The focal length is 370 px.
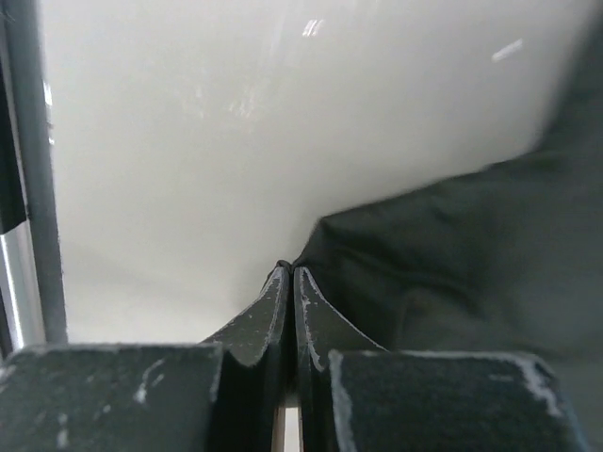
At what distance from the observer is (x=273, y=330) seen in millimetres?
88

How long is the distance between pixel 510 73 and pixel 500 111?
14 mm

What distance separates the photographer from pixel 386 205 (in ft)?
0.555

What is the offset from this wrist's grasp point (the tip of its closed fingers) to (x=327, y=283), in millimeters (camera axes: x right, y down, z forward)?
(17, 8, 41)

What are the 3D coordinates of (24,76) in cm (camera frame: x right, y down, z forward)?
(-14.3, -7.8, 18.8)

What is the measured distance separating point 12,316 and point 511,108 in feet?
1.145

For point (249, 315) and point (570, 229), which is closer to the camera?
point (249, 315)

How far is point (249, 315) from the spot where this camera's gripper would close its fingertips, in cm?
5.3

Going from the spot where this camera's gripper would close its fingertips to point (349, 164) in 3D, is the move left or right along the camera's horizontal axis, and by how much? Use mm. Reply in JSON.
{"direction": "right", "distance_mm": 25}

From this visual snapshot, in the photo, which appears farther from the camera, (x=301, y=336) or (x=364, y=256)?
(x=364, y=256)

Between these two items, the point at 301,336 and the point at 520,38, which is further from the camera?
the point at 520,38

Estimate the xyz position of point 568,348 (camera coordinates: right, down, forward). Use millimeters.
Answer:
(124, 56, 170)

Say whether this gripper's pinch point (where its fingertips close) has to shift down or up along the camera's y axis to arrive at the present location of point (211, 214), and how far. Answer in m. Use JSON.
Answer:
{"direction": "up", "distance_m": 0.028}

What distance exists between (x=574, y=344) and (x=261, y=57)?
19.0 centimetres

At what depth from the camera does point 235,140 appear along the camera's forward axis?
17.3cm

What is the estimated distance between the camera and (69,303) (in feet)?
0.839

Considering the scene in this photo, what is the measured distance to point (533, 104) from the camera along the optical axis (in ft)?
0.457

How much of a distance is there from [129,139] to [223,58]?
67mm

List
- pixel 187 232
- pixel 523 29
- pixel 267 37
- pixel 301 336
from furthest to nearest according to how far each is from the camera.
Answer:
pixel 187 232, pixel 267 37, pixel 523 29, pixel 301 336

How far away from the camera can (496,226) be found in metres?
0.160

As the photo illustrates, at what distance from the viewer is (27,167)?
0.727 ft

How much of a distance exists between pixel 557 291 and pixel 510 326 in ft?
0.088

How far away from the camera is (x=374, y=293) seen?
7.41 inches

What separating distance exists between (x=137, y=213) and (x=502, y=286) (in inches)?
7.55

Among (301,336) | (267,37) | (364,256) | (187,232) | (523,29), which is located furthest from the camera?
(187,232)

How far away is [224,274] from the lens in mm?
212

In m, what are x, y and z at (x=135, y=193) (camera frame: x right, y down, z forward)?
(-0.090, -0.019, 0.200)
